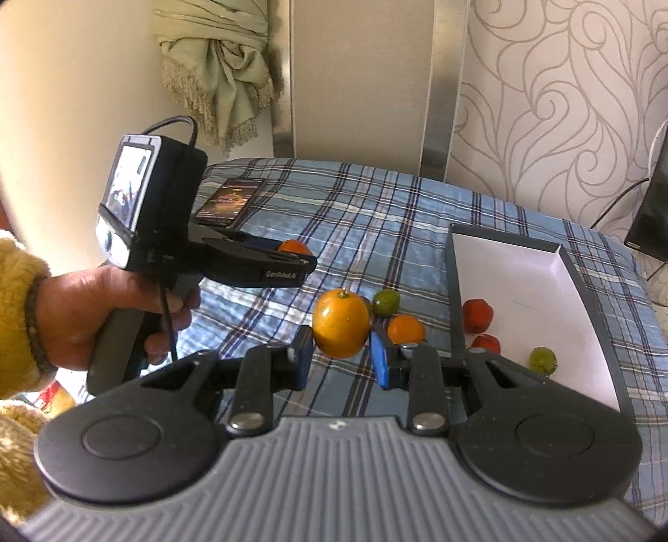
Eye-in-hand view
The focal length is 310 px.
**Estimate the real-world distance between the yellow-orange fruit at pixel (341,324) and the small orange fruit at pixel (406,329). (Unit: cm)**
About 14.9 cm

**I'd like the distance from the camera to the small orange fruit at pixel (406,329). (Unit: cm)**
About 26.4 cm

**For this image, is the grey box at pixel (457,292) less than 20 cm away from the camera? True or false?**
False

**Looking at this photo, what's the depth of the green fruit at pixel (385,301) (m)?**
About 0.296 m

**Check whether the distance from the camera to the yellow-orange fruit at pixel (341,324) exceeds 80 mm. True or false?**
True

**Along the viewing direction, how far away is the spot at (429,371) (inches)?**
About 3.1 in

